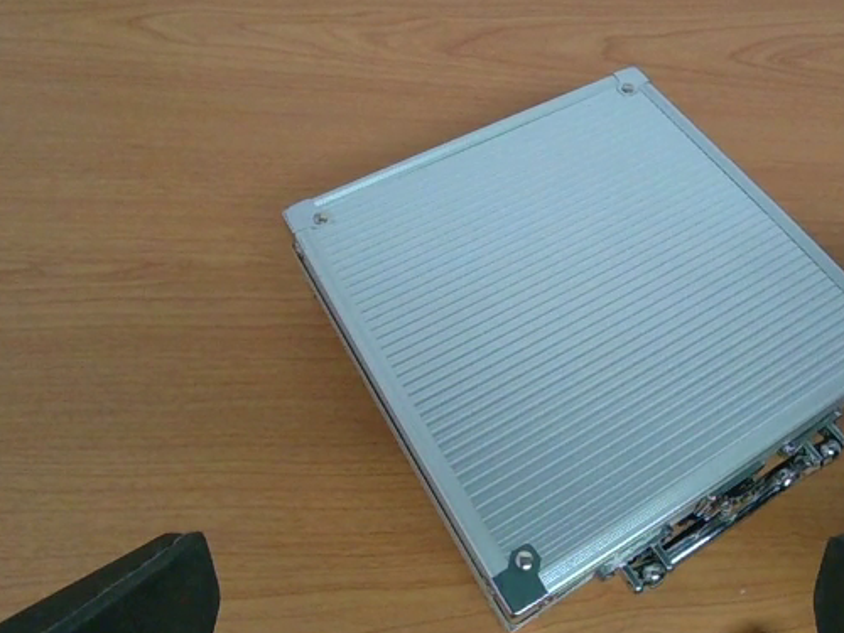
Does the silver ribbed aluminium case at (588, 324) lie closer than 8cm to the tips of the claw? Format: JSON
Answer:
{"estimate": false}
